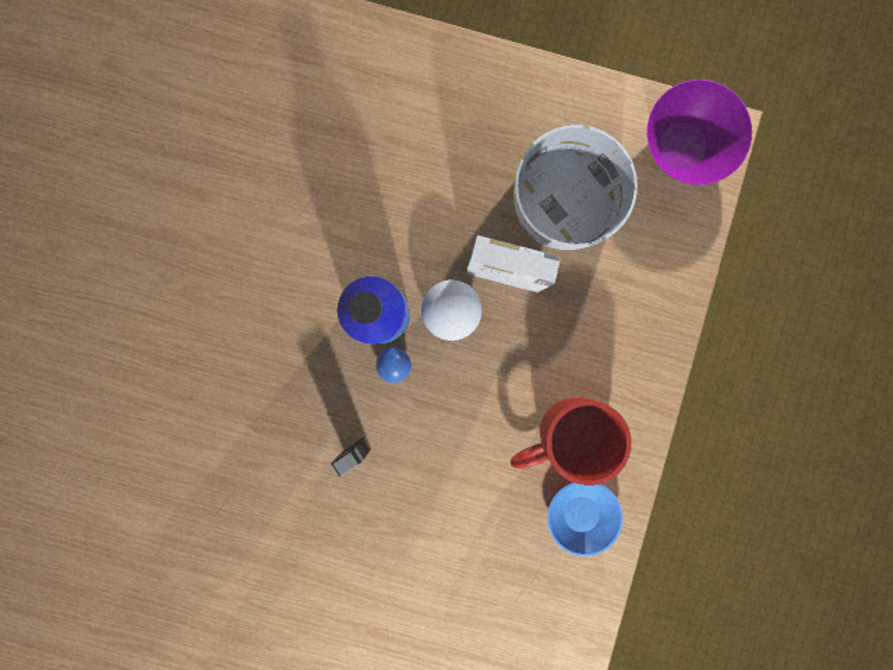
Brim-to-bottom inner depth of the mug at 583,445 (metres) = 0.078
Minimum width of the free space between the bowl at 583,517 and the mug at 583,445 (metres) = 0.011
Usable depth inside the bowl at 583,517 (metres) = 0.017
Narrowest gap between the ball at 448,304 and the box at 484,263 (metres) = 0.014
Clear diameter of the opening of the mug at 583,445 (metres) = 0.077
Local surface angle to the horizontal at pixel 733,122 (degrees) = 60
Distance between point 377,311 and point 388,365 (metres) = 0.118
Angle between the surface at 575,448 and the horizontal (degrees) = 0
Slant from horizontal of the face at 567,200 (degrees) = 0
